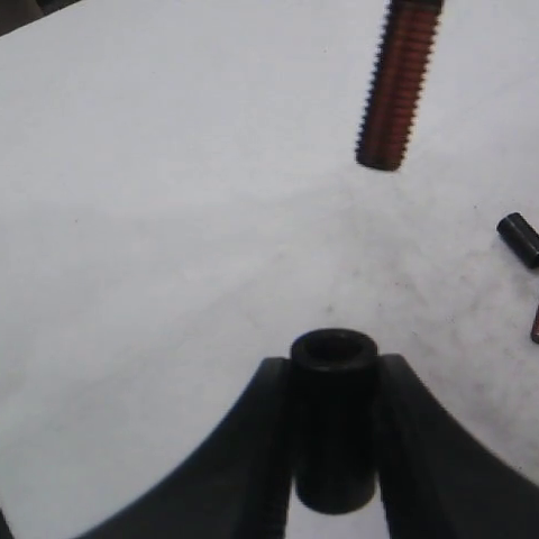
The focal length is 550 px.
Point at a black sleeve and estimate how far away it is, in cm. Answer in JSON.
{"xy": [334, 444], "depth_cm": 10.8}
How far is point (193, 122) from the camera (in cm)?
46.3
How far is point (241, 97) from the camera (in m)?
0.477
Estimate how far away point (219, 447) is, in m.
0.082
